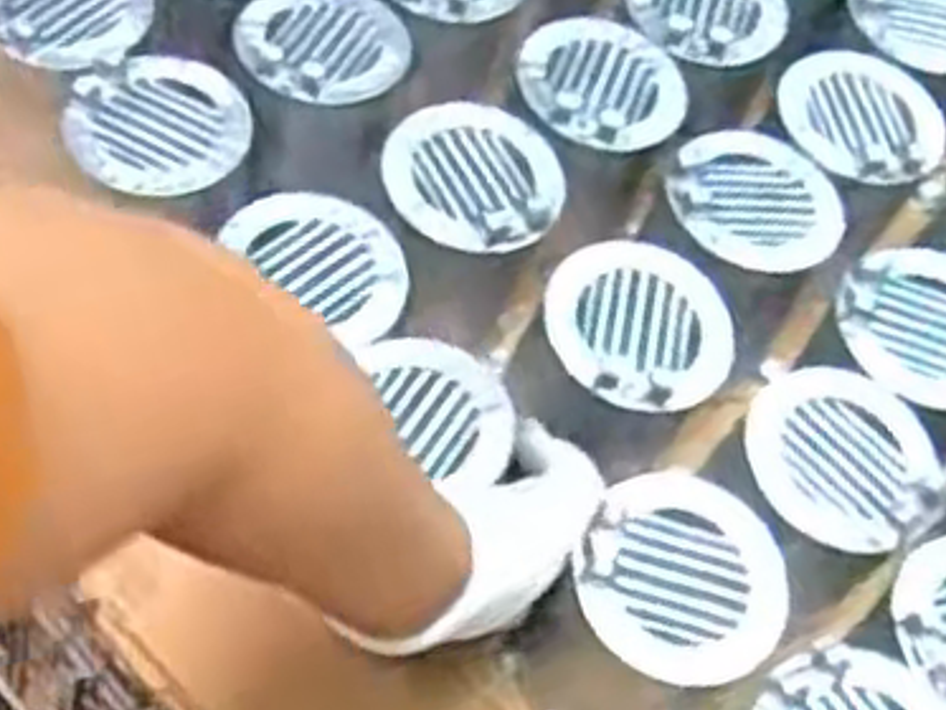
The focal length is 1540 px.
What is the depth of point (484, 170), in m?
0.73
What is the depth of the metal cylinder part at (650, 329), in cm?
71.2
